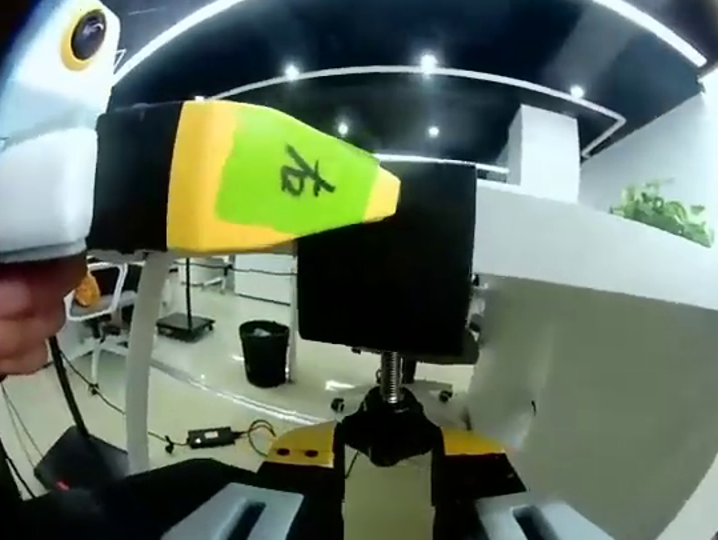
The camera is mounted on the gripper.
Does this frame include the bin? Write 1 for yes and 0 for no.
1
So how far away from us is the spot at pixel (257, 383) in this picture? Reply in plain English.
Depth: 1.31 m.
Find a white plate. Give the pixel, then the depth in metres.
I can't see the white plate here.
